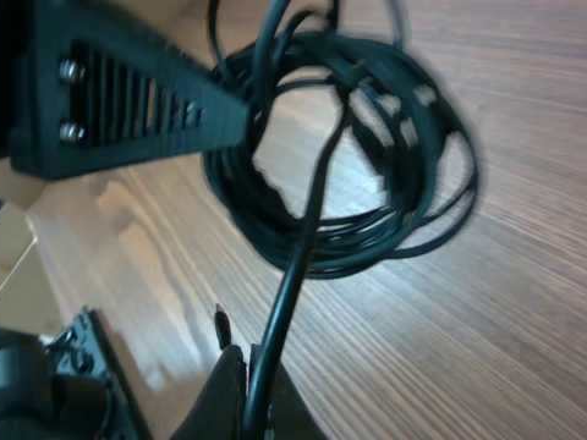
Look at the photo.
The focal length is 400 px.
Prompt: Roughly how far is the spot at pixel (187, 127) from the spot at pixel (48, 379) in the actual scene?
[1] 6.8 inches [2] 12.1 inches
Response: [2] 12.1 inches

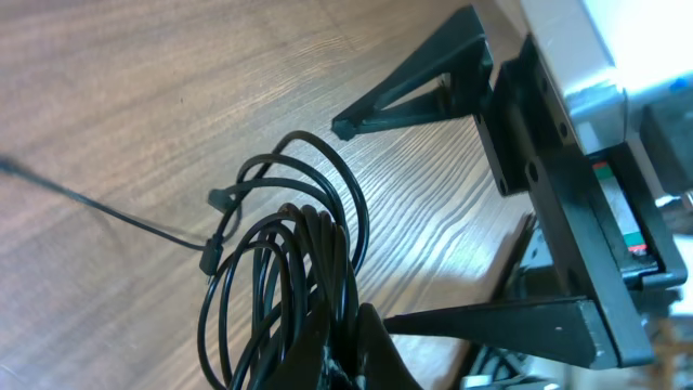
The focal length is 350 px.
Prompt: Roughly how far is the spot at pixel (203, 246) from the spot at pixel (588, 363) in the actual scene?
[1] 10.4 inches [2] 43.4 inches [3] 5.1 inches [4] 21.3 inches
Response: [1] 10.4 inches

